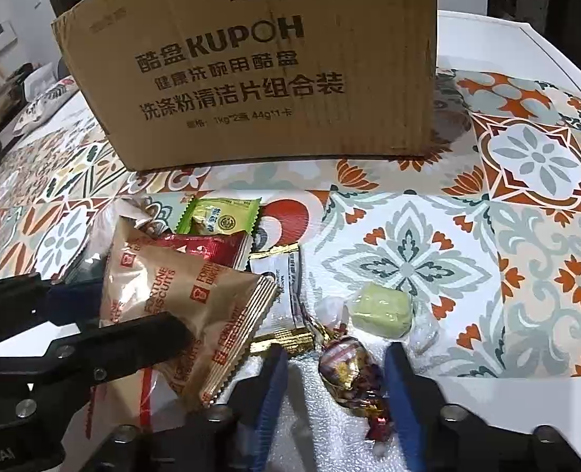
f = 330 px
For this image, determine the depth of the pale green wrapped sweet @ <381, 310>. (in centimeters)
12 cm from the camera.
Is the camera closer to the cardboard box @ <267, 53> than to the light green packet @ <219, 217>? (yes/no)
Yes.
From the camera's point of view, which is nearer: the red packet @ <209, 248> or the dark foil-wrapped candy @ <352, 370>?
Looks like the dark foil-wrapped candy.
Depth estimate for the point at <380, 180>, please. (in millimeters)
Depth: 184 mm.
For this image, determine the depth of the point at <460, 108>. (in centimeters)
Maybe 22 cm.
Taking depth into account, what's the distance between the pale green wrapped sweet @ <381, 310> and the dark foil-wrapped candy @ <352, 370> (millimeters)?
Straight line: 30 mm.
